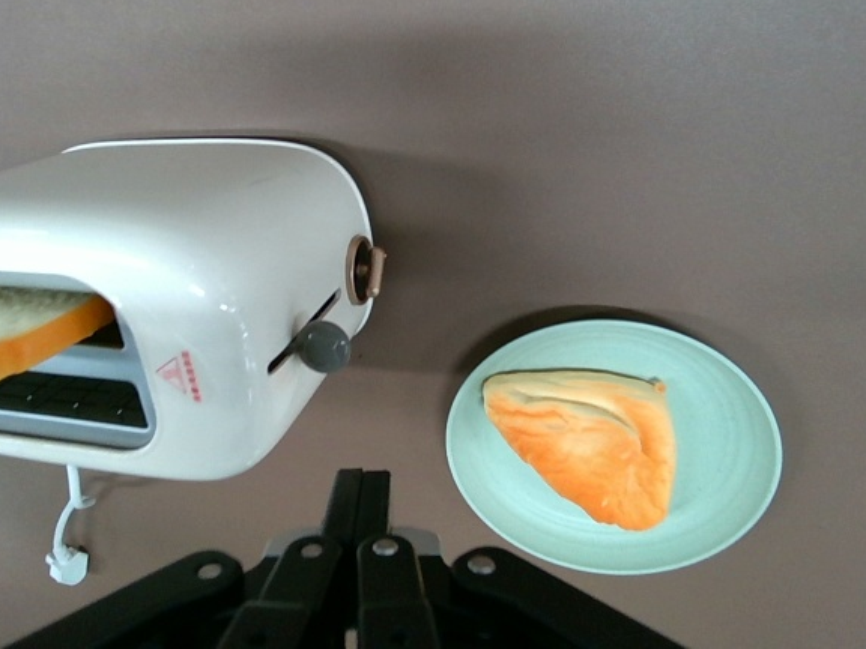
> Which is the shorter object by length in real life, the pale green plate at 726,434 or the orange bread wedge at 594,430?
the orange bread wedge
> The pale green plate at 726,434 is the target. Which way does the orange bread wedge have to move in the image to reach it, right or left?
right
